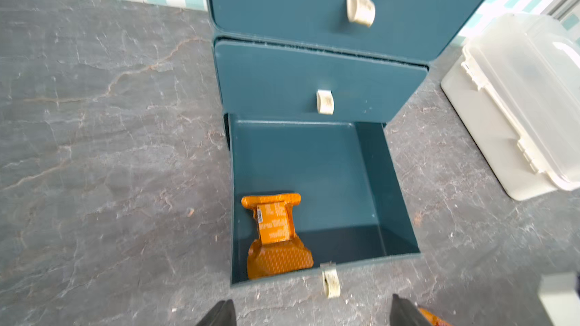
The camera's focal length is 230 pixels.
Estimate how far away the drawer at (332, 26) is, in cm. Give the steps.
Real span ≈ 18.5 cm
Edges: (215, 26), (461, 26)
Span in pixels = 461 − 215 = 246 px
Distance = focal length × real span ÷ span in pixels = 230 × 18.5 ÷ 246 = 17.3 cm
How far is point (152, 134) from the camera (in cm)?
27.6
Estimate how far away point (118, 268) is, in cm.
21.7
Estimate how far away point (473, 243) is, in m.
0.325
